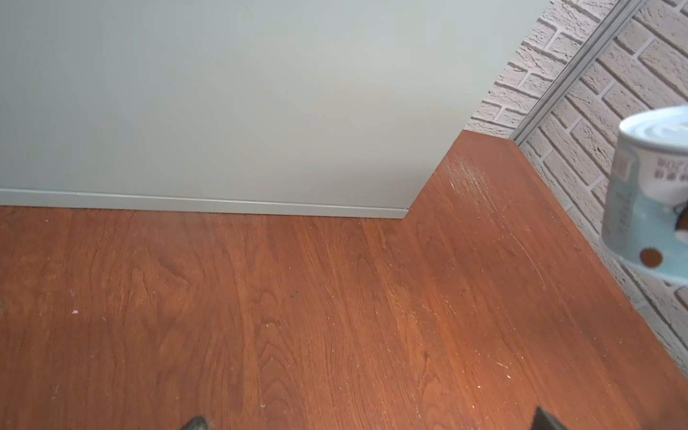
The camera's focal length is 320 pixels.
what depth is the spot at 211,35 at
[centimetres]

27.3

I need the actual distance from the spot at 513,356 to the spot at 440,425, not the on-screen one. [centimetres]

16.8

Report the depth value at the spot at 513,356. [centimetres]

43.0

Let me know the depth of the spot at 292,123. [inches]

13.7

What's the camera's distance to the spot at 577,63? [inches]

30.9

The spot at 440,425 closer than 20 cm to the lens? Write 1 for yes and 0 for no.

0

